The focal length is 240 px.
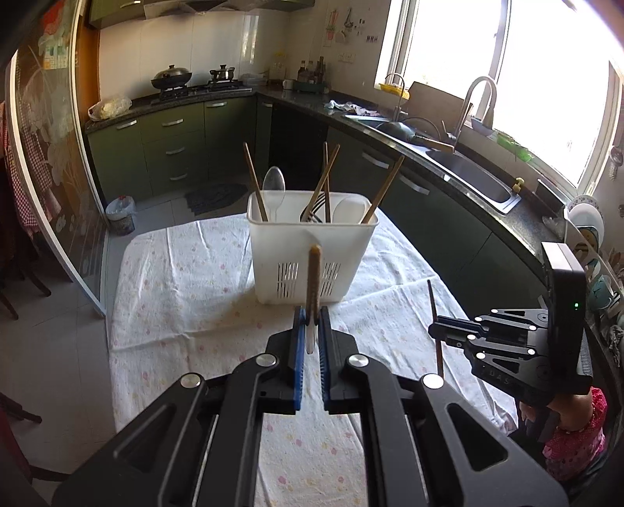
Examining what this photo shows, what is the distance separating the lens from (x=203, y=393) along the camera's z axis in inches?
2.38

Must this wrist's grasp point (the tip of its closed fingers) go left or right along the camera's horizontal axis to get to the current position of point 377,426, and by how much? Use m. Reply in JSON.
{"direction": "right", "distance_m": 0.018}

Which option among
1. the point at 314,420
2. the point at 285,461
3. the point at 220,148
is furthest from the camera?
the point at 220,148

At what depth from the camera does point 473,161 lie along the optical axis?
0.866m

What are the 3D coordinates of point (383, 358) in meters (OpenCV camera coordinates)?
(0.103, 0.144, 0.305)

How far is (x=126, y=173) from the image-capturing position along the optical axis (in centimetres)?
126.2

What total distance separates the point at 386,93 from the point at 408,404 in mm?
1625

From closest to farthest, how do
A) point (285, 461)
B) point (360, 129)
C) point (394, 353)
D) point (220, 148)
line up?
point (285, 461) → point (394, 353) → point (360, 129) → point (220, 148)

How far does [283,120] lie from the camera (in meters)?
1.267

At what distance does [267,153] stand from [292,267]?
1.536 metres

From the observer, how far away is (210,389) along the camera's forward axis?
0.067m

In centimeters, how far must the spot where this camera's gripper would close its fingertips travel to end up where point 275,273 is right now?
17.0

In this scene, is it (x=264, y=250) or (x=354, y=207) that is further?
(x=354, y=207)

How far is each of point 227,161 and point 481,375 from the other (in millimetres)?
1966

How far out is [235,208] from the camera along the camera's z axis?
1.665 metres

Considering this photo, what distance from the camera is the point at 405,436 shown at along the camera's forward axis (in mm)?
44

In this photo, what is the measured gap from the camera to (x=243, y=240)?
438 millimetres

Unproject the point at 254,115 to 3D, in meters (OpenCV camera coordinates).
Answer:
(-0.414, -1.053, 1.556)

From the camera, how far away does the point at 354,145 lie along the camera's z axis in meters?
0.883

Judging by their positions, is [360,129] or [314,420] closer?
[314,420]

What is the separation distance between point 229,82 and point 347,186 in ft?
4.568

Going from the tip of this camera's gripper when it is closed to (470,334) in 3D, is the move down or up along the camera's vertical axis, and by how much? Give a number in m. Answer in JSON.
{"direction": "down", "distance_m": 0.038}

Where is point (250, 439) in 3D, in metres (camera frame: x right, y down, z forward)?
(-0.015, 0.046, 0.046)

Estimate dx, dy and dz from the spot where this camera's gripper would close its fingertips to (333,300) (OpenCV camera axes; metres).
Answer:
(0.036, 0.033, 0.233)

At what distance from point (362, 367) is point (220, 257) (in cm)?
37.3

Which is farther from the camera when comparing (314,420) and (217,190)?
(217,190)

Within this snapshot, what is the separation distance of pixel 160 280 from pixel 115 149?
4.909ft
